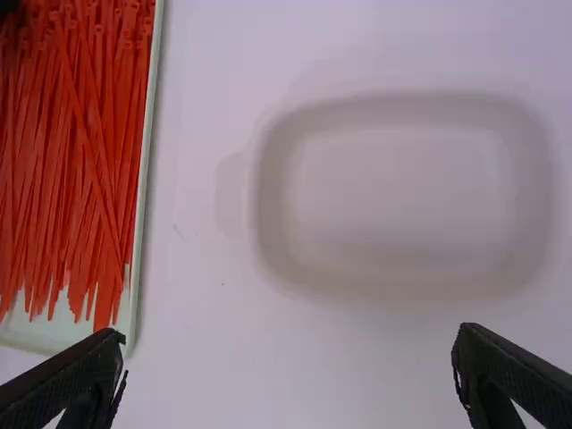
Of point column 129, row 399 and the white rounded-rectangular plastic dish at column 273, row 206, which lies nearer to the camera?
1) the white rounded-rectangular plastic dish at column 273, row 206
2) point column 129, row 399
1)
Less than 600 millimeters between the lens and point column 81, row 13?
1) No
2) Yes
2)
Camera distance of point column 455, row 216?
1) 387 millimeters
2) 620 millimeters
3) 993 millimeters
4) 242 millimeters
4)
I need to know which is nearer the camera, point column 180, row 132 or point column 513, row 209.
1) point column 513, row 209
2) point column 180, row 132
1)
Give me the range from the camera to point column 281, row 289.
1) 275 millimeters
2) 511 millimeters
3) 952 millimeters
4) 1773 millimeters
1)
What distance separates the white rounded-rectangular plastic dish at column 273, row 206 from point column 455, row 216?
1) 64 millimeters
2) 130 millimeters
2)
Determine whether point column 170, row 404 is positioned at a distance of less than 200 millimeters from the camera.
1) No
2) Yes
1)
